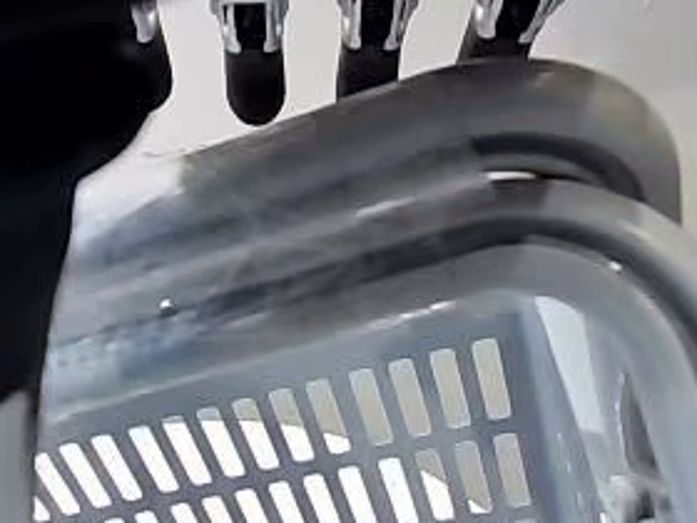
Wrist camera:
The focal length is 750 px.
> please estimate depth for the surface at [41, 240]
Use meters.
Approximately 0.059 meters
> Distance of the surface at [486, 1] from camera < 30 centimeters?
Yes
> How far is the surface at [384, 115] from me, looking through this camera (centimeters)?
Approximately 10.7 centimeters
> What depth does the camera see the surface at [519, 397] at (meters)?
Approximately 0.271 meters
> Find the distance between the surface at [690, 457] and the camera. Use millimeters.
Approximately 107 millimeters
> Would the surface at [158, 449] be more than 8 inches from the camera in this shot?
Yes
